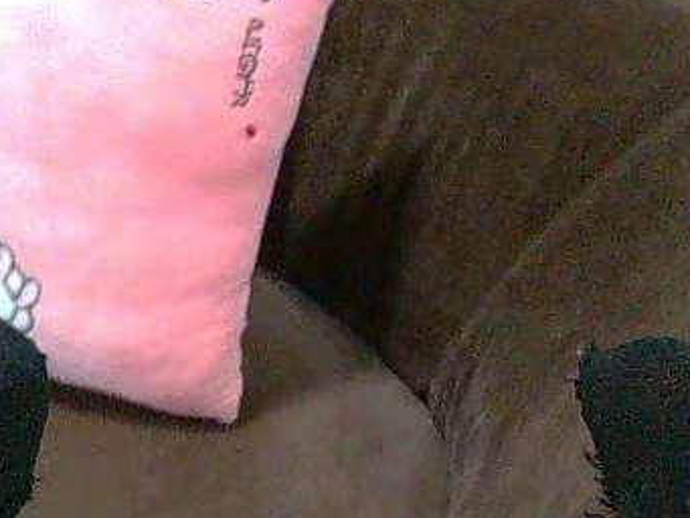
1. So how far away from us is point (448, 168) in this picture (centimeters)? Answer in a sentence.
The distance between the lens and point (448, 168) is 67.6 cm.
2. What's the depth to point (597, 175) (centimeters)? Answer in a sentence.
Seen from the camera, point (597, 175) lies at a depth of 58.1 cm.
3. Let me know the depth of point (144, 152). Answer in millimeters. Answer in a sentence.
Seen from the camera, point (144, 152) lies at a depth of 527 mm.
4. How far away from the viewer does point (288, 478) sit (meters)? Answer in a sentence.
Point (288, 478) appears at a camera distance of 0.588 m.
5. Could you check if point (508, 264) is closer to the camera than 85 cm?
yes
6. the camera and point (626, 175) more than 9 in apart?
yes
